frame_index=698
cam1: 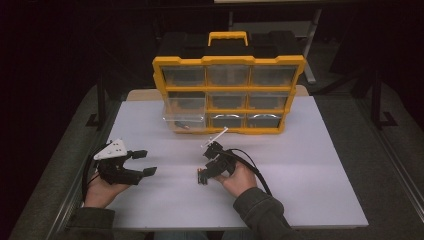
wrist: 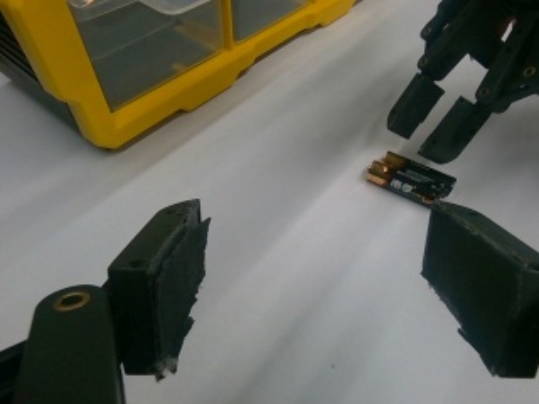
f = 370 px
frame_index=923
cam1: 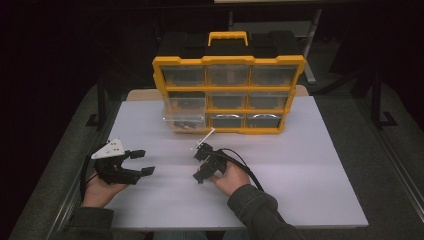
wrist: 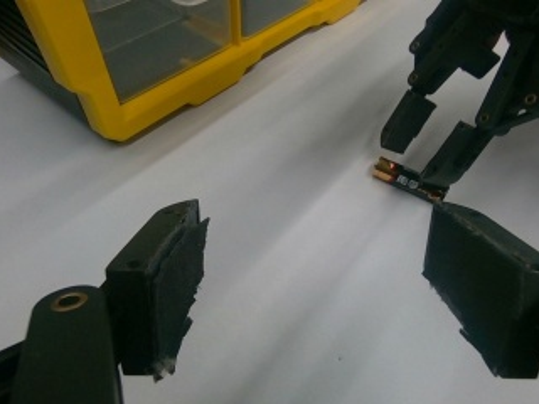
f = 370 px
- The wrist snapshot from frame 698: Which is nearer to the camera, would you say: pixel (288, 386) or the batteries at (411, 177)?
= pixel (288, 386)
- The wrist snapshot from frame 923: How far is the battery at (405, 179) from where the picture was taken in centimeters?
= 24.1
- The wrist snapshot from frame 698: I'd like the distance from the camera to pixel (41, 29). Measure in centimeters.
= 18.5
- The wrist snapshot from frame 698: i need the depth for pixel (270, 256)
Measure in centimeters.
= 21.8
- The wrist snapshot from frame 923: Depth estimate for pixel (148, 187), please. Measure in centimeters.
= 24.6
